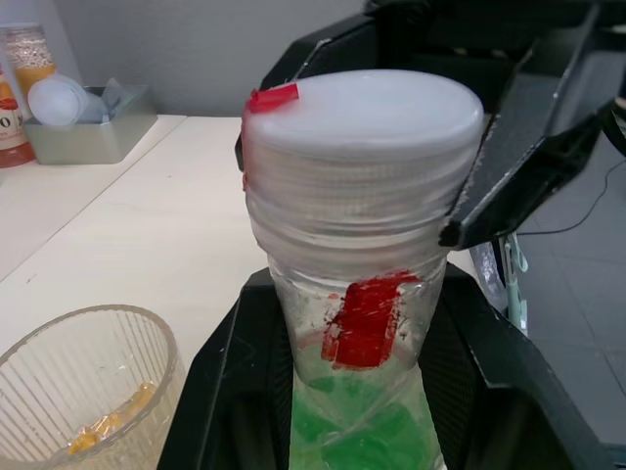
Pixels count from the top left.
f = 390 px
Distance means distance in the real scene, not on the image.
how far apart the point at [398, 305] and the point at [503, 229]
Round it. Reply in plain English.

Approximately 0.02 m.

Give me the depth of the point at [458, 276]. Round it. Reply in plain English.

Roughly 0.07 m from the viewpoint.

need distance the point at [67, 215] to the point at [344, 364]
Round it. Reply in plain English.

It's about 0.43 m.

Determine the distance from the point at [458, 276] to the point at [589, 122]. Round it. Reply in plain English.

0.03 m

